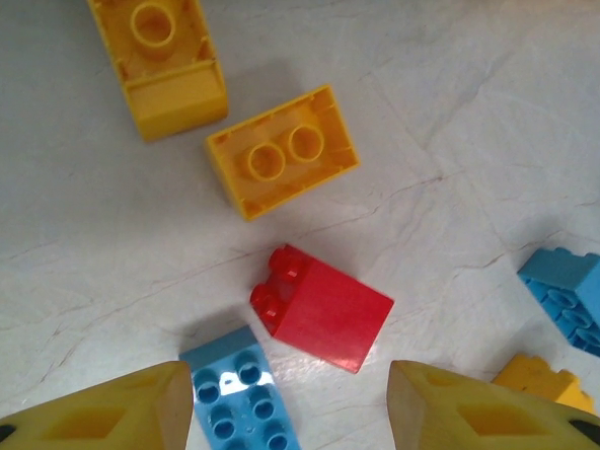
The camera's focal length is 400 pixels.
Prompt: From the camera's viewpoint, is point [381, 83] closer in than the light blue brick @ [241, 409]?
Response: No

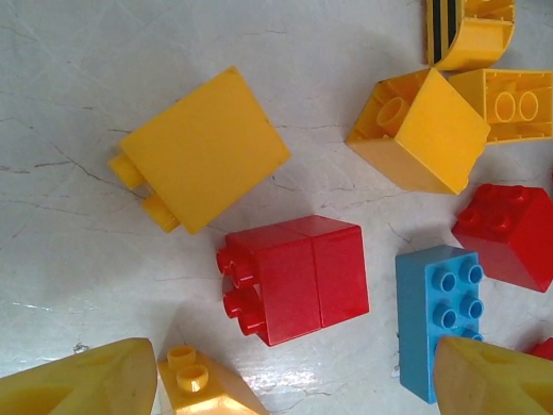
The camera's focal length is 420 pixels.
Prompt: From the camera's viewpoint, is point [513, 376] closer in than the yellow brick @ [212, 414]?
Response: Yes

